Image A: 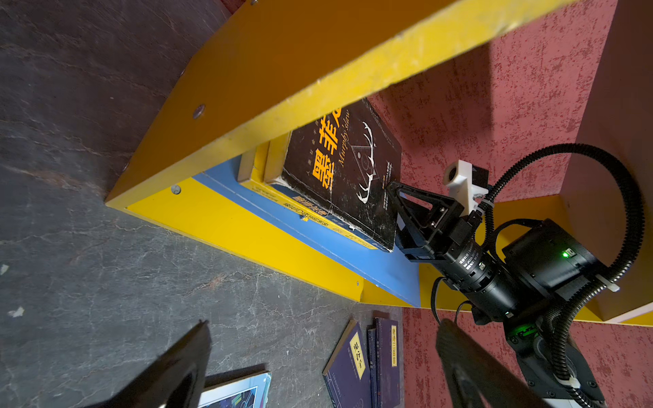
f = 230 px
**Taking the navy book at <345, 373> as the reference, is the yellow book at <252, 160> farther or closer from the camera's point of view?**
Closer

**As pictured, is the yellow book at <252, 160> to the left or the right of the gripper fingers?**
Left

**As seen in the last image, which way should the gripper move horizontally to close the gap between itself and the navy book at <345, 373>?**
Right

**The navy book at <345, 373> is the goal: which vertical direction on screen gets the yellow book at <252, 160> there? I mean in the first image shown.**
Down

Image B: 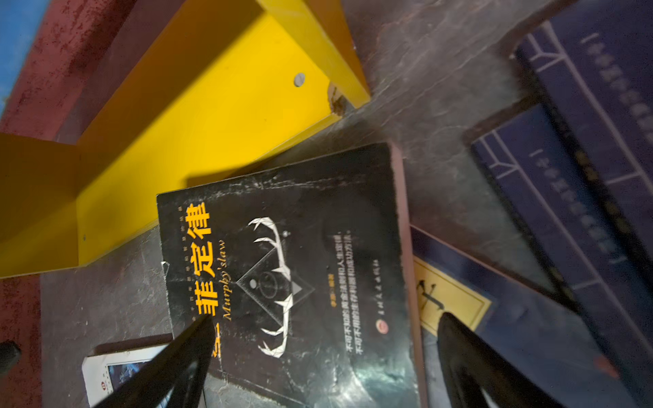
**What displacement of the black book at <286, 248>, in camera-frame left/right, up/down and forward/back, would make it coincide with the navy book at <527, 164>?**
4.5 inches right; 1.8 inches up; 1.9 inches back

